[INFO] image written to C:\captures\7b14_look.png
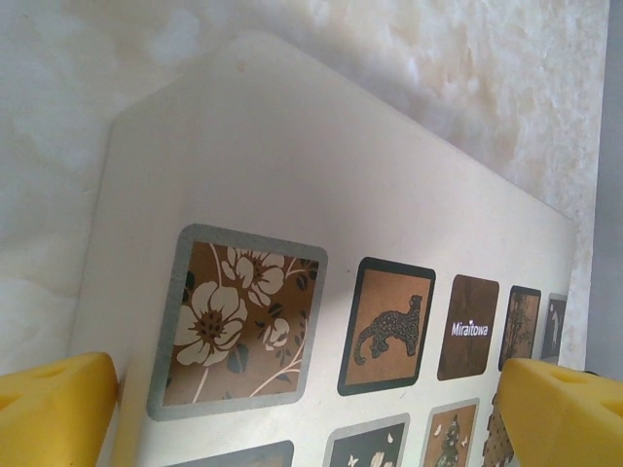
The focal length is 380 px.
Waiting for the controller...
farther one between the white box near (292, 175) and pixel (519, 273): pixel (519, 273)
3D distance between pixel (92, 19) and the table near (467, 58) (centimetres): 26.0
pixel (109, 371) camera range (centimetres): 9.1
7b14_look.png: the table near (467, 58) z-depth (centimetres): 28.9
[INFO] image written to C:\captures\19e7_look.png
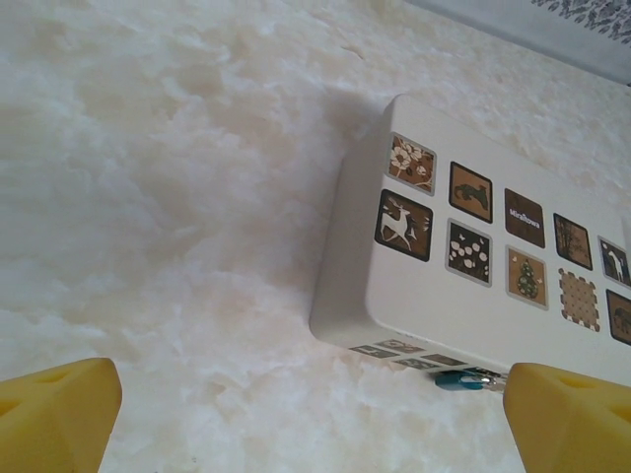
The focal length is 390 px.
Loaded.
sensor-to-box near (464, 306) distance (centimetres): 23.6
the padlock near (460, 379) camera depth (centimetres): 27.8
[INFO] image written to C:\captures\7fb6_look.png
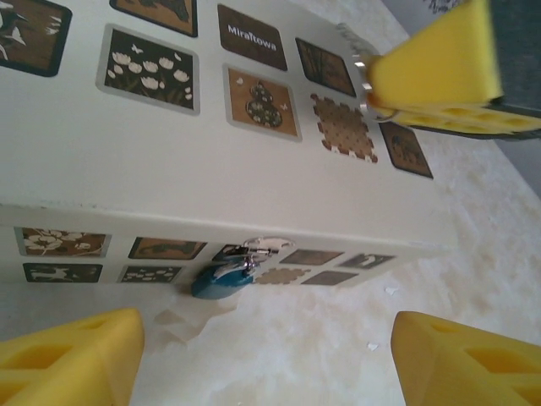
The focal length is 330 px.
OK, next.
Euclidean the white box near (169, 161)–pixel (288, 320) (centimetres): 13.3
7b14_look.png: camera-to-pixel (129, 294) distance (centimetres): 9.3
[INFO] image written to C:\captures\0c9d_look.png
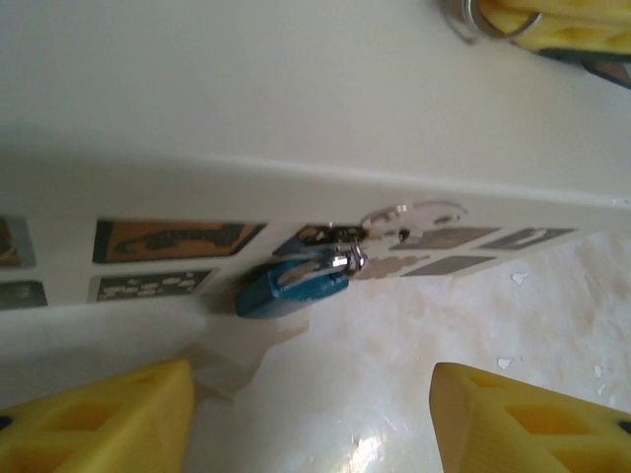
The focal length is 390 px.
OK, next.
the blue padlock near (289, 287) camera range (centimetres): 9.7
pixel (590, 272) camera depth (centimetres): 25.1
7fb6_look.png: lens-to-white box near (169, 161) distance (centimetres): 11.9
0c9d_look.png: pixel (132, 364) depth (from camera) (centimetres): 10.4
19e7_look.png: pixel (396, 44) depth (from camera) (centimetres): 44.7
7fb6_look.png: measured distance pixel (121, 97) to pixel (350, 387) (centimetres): 20.3
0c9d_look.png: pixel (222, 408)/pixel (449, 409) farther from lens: pixel (222, 408)
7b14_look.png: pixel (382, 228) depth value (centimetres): 10.9
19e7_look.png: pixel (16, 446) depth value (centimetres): 6.3
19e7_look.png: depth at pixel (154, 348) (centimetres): 23.8
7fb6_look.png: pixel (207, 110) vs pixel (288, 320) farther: pixel (288, 320)
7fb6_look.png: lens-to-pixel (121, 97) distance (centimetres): 12.0
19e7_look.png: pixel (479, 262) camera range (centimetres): 25.4
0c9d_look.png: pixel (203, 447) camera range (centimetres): 10.5
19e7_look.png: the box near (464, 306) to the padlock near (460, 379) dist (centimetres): 7.5
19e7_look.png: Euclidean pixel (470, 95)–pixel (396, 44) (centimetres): 11.0
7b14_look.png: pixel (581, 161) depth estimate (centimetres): 48.3
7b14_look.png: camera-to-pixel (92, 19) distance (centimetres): 13.2
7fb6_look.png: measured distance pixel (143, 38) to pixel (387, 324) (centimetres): 23.7
